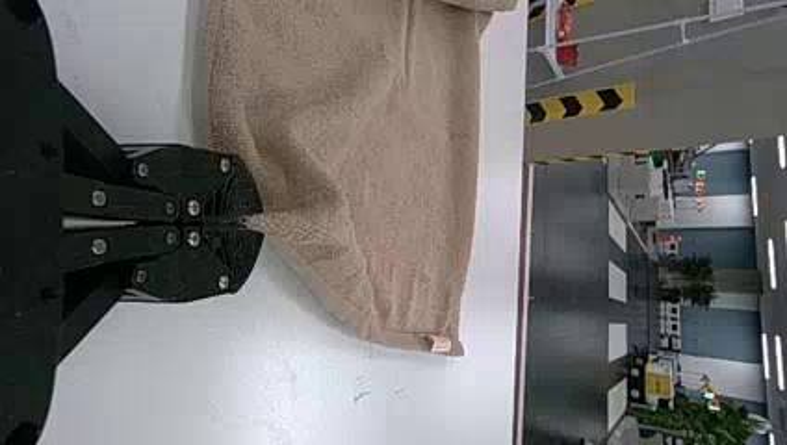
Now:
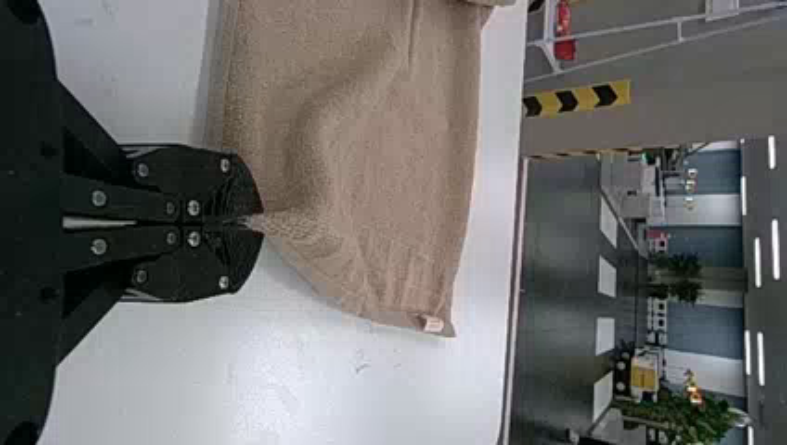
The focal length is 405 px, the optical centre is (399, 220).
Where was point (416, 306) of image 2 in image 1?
[423, 327]
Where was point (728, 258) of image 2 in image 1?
[741, 260]
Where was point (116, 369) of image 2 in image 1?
[86, 417]
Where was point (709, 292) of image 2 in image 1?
[723, 294]
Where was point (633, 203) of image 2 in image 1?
[642, 206]
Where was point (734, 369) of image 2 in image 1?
[752, 374]
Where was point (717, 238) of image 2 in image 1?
[729, 239]
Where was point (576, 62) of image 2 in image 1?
[579, 66]
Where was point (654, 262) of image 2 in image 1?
[665, 265]
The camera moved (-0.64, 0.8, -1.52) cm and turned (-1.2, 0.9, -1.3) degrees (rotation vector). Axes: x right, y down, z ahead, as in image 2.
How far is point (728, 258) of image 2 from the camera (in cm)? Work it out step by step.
Same point in image 1: (741, 260)
Lens distortion: small
With the camera's turn undone = (741, 260) rotated by (1.2, -0.9, 1.3) degrees = (729, 259)
Parallax in x = 729 − 728 = 1 px, too small to triangulate
Estimated depth ≈ 1212.1 cm
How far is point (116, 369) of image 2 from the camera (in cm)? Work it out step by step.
Same point in image 1: (86, 417)
Lens distortion: small
With the camera's turn undone = (86, 417) rotated by (1.2, -0.9, 1.3) degrees = (75, 402)
Parallax in x = 75 − 116 = -41 px
Pixels from centre = 75 − 399 = -324 px
Depth = (focal length × move right − pixels from centre × move ahead) / parallax = (405 × (-0.64) − (-324) × (-1.52)) / (-41) = (-259.2 − 492.48) / (-41) = -751.68 / (-41) = 18.3 cm
